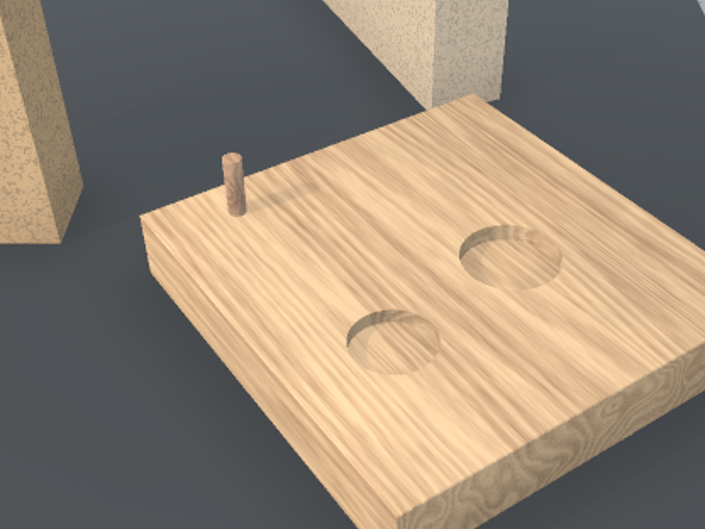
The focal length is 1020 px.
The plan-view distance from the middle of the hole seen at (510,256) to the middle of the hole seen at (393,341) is 77 mm.
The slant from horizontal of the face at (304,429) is 90°.
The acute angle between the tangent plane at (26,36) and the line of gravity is 0°.
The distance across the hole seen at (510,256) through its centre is 47 mm.
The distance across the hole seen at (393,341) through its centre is 39 mm.
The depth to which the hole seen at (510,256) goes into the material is 9 mm.
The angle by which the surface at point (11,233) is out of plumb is 0°.
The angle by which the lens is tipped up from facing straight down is 51°.
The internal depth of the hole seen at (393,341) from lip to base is 7 mm.
